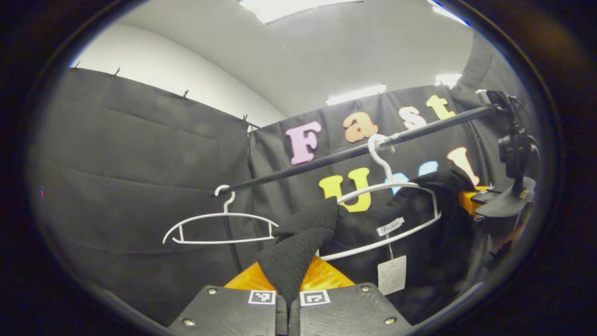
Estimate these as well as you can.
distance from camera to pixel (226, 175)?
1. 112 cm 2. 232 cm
1. 112 cm
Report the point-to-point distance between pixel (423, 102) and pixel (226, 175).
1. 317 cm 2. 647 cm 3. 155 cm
3. 155 cm
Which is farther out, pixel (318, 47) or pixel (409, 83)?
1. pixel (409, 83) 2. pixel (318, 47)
1. pixel (409, 83)
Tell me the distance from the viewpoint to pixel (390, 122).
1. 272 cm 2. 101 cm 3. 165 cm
2. 101 cm
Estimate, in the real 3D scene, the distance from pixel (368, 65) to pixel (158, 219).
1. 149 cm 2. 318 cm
2. 318 cm
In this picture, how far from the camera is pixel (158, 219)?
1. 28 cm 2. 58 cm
2. 58 cm
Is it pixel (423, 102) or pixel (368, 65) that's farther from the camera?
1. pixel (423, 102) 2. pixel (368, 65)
2. pixel (368, 65)
